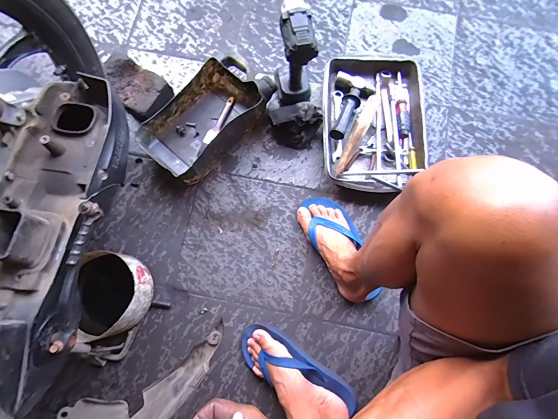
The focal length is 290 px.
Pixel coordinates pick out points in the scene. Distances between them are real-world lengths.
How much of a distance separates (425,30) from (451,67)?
0.448 feet

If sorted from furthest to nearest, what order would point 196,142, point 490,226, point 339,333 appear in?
point 196,142 → point 339,333 → point 490,226

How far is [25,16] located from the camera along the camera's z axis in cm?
46.5

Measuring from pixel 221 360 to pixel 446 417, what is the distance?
0.465m

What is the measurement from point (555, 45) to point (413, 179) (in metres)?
0.893

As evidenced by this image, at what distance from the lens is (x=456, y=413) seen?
0.978ft

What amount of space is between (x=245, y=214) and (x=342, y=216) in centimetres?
23.0

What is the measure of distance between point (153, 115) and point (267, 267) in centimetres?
44.5

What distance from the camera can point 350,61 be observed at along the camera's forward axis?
2.521 feet

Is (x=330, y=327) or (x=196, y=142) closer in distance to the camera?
(x=330, y=327)

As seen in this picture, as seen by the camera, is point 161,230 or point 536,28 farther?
point 536,28

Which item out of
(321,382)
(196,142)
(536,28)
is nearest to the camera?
(321,382)

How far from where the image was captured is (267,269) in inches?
26.66

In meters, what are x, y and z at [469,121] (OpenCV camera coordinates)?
(0.495, -0.229, 0.750)

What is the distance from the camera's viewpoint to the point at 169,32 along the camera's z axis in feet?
2.671

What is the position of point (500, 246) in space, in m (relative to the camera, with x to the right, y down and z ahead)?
(0.163, 0.027, 0.212)

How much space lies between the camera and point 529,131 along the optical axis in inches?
29.08

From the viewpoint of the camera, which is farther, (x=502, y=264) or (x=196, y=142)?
(x=196, y=142)

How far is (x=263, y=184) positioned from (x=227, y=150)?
0.120 metres

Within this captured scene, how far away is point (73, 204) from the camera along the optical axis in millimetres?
386

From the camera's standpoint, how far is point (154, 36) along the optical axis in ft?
2.656

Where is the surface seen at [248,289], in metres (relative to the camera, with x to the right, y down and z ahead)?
(-0.070, 0.184, 0.667)

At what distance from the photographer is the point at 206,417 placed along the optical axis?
1.024ft
